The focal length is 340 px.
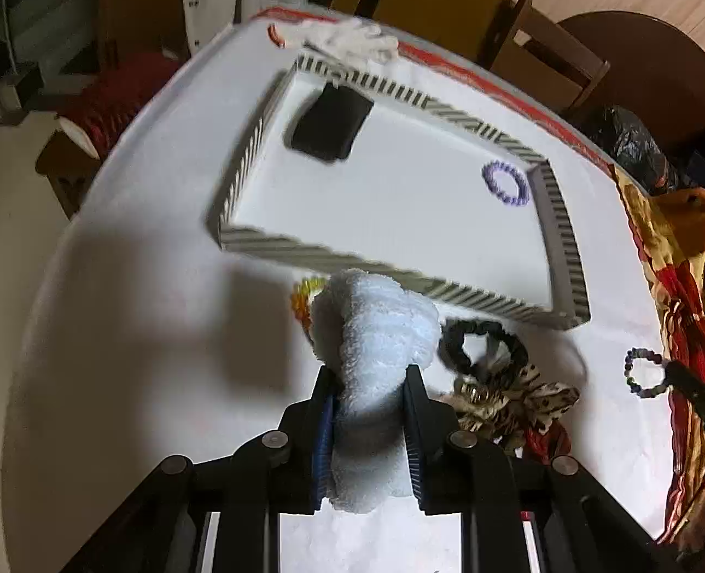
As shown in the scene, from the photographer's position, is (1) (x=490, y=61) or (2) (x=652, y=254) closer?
(2) (x=652, y=254)

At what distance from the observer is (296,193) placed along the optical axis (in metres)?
0.257

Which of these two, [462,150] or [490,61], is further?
[490,61]

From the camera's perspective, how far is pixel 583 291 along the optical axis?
0.923 feet

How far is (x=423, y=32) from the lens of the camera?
76.7cm

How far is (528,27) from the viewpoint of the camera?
24.96 inches

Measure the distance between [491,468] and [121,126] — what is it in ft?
2.916

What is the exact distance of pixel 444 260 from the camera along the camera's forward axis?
0.915ft

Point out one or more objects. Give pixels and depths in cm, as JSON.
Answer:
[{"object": "pale blue fluffy scrunchie", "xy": [374, 338], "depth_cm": 10.3}, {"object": "striped tray", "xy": [557, 207], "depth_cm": 33.8}]

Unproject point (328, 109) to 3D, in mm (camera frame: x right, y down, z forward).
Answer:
(-23, -156, 268)

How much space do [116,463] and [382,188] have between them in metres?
0.294

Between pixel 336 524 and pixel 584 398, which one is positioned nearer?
pixel 336 524

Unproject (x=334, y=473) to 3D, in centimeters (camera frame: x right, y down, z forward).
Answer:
(-0.6, 5.8, 9.3)

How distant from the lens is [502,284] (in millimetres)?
292

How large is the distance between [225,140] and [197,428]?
0.749 feet

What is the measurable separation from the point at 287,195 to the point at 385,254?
9.0 centimetres

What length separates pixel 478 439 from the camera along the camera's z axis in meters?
0.071

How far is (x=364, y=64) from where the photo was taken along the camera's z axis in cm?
37.2
